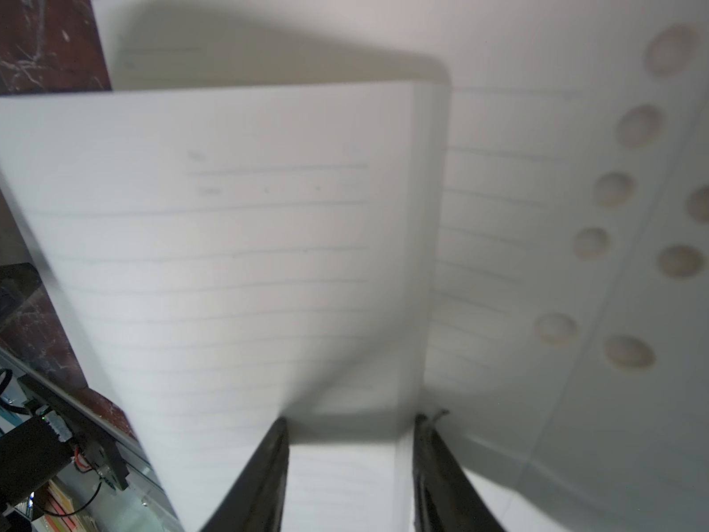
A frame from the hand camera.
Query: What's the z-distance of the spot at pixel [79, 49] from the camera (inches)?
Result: approximately 4.1 in
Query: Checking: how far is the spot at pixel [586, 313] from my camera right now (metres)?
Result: approximately 0.062 m
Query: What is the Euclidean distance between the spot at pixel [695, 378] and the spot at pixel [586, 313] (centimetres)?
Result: approximately 2.1 cm
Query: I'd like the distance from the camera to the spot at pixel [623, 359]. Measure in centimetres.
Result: approximately 6.2 cm
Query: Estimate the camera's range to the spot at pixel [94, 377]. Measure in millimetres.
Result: approximately 242 mm
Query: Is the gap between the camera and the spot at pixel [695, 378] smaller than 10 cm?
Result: yep
